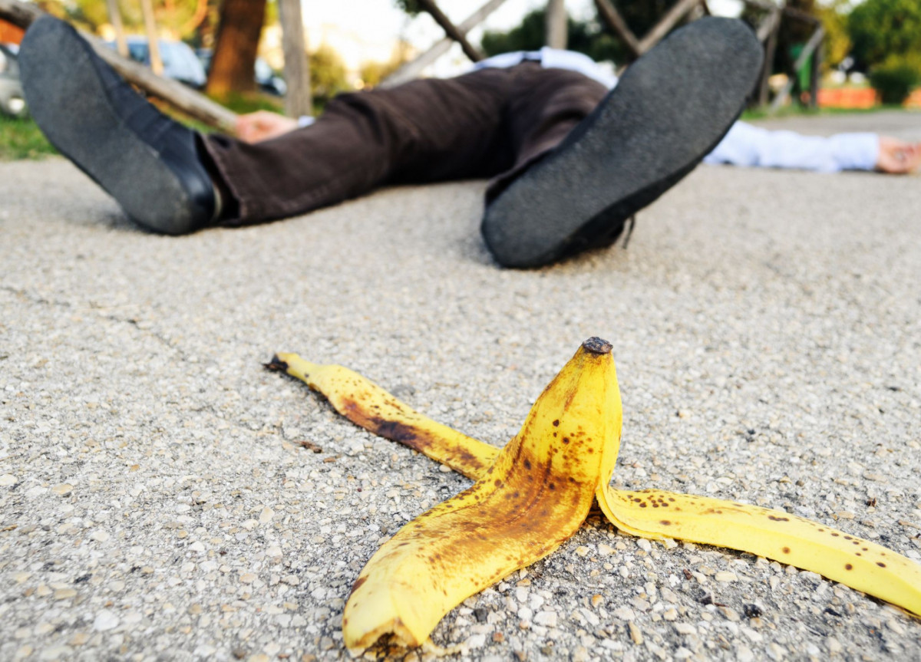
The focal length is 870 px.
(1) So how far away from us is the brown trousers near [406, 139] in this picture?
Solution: about 133.9cm
